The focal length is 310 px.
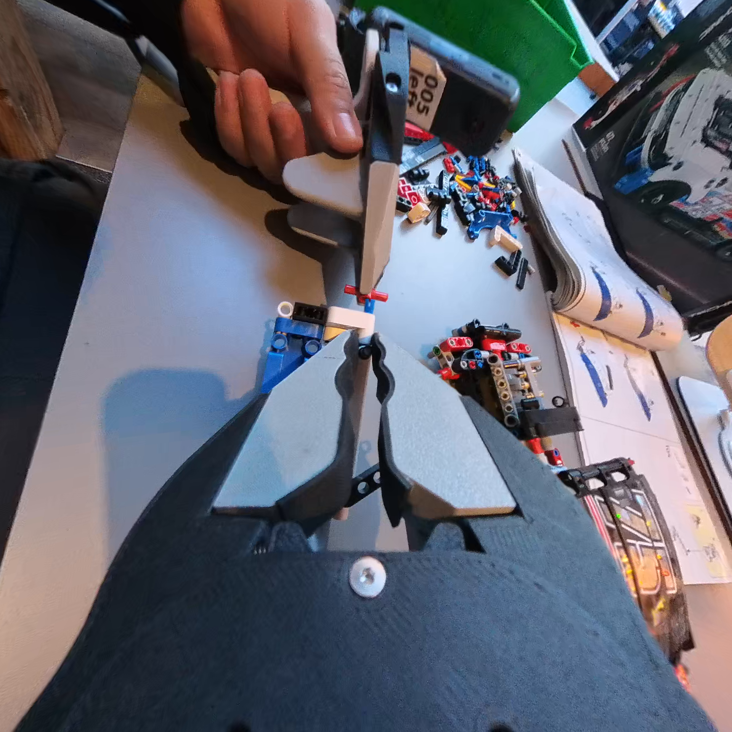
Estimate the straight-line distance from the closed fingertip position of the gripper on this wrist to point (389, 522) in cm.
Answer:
10.3

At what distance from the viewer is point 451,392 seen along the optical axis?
97 millimetres

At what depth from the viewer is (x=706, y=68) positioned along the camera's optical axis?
44.6 cm

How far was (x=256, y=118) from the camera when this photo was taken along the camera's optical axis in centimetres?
16.9

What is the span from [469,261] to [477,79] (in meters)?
0.131

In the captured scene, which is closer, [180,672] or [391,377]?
[180,672]

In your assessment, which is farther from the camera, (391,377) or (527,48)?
(527,48)

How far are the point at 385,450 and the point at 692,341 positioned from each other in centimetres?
68.0

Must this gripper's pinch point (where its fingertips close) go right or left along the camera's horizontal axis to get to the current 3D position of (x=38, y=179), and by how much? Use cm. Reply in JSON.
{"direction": "left", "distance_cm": 26.1}

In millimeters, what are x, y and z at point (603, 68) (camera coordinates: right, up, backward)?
(458, 572, -591)

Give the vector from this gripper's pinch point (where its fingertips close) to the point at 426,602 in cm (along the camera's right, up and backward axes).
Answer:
(1.0, -5.0, 10.6)

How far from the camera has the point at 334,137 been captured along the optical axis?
15.4 centimetres

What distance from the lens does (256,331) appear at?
0.569ft

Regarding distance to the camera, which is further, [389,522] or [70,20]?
[70,20]

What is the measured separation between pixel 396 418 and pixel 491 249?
0.292m

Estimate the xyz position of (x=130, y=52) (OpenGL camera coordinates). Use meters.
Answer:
(-0.794, 1.058, -1.036)

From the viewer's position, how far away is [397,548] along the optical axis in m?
0.168

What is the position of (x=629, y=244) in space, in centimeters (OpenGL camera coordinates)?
(42.6, 19.6, -49.7)

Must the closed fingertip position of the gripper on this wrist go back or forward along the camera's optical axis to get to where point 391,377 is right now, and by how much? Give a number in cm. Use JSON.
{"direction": "back", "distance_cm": 4.9}

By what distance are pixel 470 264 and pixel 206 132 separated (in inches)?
8.99

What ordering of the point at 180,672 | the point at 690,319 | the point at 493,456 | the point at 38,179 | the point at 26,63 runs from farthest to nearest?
1. the point at 26,63
2. the point at 690,319
3. the point at 38,179
4. the point at 493,456
5. the point at 180,672

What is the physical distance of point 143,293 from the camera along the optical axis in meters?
0.153

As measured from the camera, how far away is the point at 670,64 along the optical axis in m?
0.486

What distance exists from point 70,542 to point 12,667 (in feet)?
0.115

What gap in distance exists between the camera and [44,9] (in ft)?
3.086

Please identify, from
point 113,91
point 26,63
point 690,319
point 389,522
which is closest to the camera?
point 389,522

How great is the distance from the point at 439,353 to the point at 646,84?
2.264 feet
